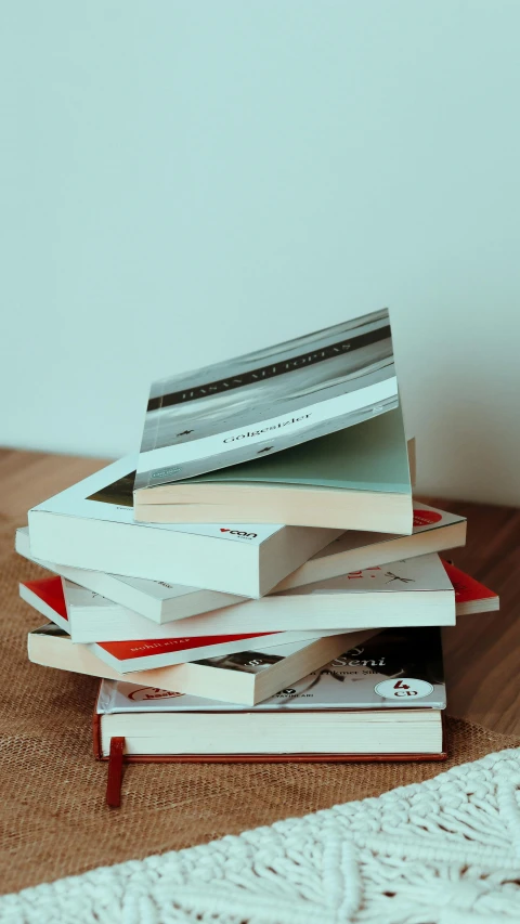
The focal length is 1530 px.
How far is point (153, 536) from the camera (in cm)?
70.7
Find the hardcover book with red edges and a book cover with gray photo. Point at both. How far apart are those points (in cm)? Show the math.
Hardcover book with red edges: pixel (296, 715), depth ~ 71.7 cm
Book cover with gray photo: pixel (269, 400), depth ~ 77.5 cm
Gap in the image plane ~ 15.0 cm
Depth gap = 77.5 - 71.7 = 5.8 cm
Total distance = sqrt(gap in the image plane**2 + depth gap**2) = sqrt(15.0**2 + 5.8**2) = 16.1 cm
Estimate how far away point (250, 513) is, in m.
0.705
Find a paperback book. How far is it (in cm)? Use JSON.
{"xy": [290, 607], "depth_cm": 71.9}
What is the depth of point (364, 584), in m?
0.729
